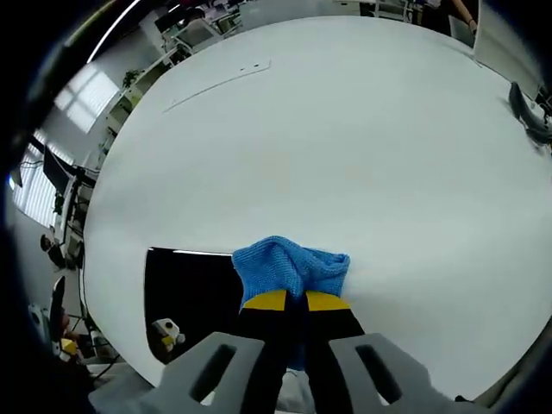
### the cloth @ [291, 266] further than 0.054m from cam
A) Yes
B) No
A) Yes

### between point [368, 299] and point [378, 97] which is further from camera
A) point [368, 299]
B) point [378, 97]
B) point [378, 97]

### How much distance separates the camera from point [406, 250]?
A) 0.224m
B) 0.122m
B) 0.122m

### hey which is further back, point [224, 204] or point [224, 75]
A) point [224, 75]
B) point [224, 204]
A) point [224, 75]

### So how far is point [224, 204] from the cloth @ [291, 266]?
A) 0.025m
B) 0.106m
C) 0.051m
B) 0.106m

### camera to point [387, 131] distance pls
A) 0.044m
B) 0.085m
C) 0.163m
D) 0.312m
C) 0.163m

